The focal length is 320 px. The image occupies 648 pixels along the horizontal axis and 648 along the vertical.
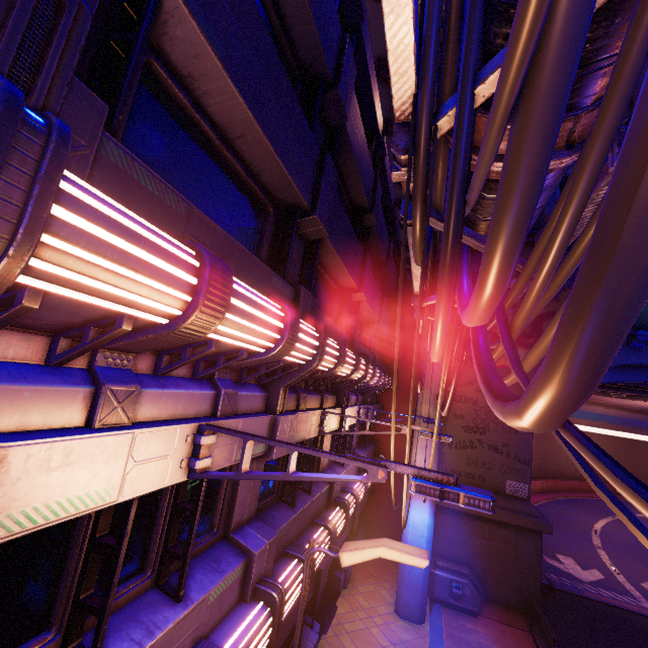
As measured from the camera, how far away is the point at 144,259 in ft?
7.69

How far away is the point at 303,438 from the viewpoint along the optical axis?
24.3ft

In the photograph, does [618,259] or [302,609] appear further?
[302,609]

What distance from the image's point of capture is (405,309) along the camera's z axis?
2111cm

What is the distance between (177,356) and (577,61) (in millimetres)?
4259

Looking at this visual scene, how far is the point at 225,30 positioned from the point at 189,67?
0.58m

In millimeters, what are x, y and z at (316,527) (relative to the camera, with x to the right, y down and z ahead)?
(-199, 5331, 8508)

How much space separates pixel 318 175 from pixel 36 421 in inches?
239

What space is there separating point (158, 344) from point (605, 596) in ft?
83.8

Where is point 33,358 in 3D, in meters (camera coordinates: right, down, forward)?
(-2.34, 0.28, 2.62)

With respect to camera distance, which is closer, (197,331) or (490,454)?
(197,331)

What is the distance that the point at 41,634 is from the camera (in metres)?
3.10

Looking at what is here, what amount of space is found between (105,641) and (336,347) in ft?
18.0

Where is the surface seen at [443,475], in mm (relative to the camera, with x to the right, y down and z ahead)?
(1133, 1430, 3061)

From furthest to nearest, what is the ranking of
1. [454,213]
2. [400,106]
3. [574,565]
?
[574,565] → [400,106] → [454,213]

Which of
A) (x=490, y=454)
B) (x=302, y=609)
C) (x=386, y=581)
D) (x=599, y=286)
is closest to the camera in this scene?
(x=599, y=286)

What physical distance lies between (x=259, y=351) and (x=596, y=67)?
4.30 m

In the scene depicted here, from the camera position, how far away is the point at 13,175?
61.8 inches

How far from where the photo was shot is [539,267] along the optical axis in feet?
8.86

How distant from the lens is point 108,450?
2822 mm

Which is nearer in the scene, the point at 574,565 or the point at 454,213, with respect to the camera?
the point at 454,213

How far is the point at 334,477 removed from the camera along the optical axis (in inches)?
131

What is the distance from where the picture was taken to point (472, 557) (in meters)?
15.2
